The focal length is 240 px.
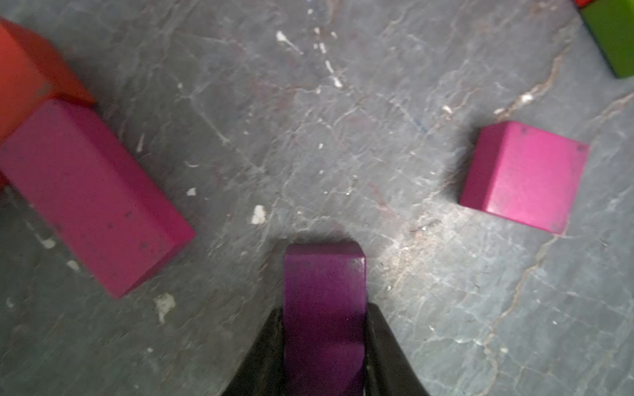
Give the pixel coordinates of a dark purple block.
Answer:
[324, 279]

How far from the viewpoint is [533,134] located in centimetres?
7.7

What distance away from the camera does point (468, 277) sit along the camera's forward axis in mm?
97

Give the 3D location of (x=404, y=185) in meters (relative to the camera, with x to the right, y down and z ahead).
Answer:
(0.035, -0.005, 0.094)

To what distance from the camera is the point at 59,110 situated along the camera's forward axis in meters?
0.081

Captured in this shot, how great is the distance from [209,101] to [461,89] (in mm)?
98

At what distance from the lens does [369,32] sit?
0.089 meters

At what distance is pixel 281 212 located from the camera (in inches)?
3.78

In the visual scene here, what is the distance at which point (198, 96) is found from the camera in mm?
92

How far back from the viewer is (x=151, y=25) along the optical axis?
9.0 centimetres

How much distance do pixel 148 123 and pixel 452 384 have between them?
0.158m

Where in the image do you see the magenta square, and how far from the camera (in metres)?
(524, 175), 0.078 metres

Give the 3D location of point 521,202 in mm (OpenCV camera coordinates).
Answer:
(70, 1, 79)

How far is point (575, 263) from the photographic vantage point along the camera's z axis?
0.315 feet

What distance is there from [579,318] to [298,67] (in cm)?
15.0

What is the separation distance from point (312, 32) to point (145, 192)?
0.083 m
